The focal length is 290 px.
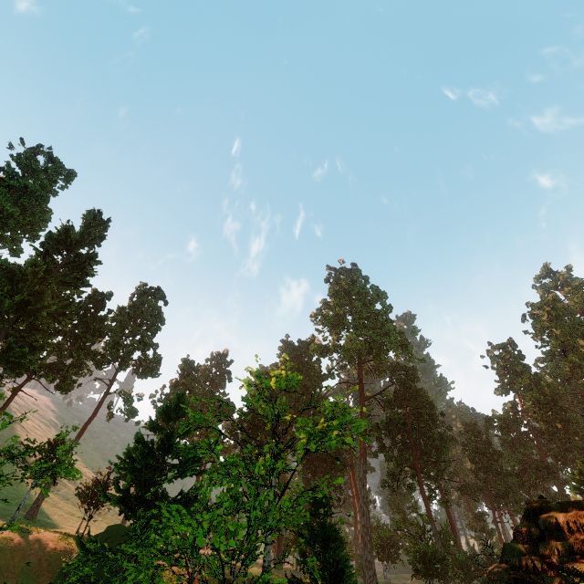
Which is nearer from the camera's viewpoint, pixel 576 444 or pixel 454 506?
pixel 576 444

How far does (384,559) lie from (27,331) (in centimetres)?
5608

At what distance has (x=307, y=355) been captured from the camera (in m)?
60.2

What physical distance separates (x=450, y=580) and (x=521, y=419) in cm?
2722

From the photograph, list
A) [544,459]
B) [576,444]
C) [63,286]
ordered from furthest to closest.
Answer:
[544,459], [576,444], [63,286]

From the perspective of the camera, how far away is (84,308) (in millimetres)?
37688

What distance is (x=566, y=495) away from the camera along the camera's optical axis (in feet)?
133

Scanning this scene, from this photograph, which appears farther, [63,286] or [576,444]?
[576,444]

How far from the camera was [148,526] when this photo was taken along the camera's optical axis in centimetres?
1689

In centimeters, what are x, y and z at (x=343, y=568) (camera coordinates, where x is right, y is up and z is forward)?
(268, -1436, 1519)

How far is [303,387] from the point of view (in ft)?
174

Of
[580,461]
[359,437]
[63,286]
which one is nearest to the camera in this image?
[359,437]

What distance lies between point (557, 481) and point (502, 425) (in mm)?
8891

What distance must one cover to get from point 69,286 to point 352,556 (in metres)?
62.1

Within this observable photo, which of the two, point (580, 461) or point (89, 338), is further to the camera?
point (89, 338)

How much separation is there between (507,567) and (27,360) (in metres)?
35.6

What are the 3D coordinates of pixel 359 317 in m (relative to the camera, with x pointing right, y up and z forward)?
(11.90, -4.45, 51.81)

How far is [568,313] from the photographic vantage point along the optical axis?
195 ft

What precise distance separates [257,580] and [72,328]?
119ft

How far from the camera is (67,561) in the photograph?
20594 millimetres

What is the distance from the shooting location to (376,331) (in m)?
52.0

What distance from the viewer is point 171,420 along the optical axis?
23562 millimetres

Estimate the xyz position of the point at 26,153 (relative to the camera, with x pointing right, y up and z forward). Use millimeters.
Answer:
(-37617, 19618, 41438)
